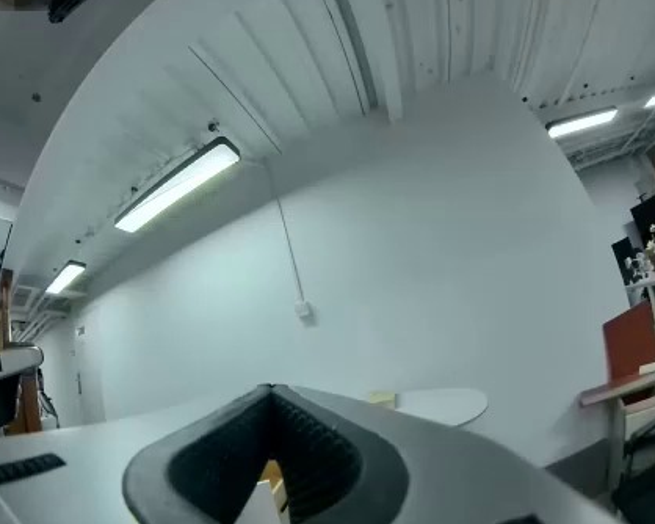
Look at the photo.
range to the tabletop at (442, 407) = 846 millimeters
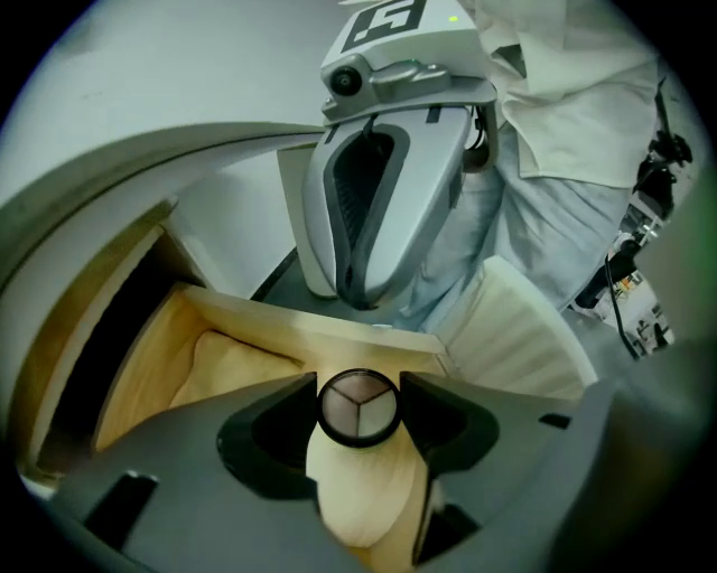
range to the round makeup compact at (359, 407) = 79 millimeters
